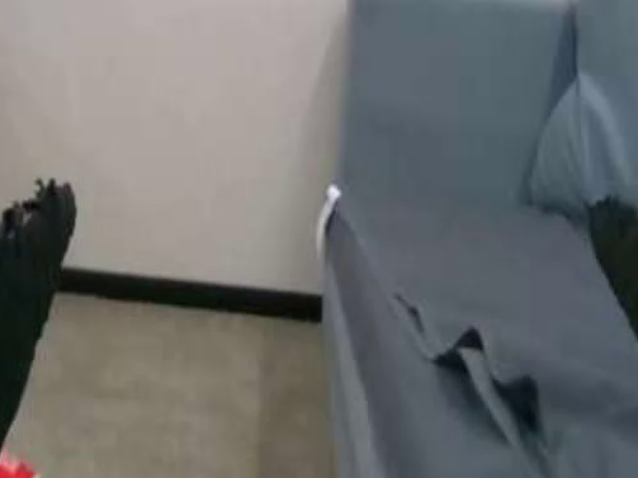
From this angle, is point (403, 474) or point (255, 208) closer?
point (403, 474)

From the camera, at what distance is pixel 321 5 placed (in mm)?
1320

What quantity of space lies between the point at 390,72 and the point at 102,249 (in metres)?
0.702

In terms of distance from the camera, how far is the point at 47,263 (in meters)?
0.111

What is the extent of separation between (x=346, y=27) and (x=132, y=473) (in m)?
0.752

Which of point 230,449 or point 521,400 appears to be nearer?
point 521,400

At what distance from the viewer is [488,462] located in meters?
0.404

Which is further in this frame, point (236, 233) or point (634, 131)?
point (236, 233)

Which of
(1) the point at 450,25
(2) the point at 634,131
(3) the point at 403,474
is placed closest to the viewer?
(3) the point at 403,474

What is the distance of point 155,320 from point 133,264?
0.122 m

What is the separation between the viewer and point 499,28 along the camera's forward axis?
1.192 m

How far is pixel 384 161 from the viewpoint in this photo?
4.013ft

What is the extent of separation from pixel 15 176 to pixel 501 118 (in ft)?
3.395

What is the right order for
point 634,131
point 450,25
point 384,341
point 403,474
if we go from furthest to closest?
point 450,25, point 634,131, point 384,341, point 403,474

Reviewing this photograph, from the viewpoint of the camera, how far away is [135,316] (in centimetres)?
133.5

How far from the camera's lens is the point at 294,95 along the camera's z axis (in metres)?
1.352

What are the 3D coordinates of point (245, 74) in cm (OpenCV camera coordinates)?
(-16.2, -27.1, 133.5)

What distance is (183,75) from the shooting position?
1.325 meters

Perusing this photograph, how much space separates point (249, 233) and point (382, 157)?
0.352m

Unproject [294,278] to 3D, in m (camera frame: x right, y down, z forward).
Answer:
(-0.058, 0.067, 1.431)

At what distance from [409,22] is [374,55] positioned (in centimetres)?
8.0

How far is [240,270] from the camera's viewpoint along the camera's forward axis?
141.5cm

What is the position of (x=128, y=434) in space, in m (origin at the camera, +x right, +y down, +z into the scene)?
(-0.307, 0.235, 0.986)
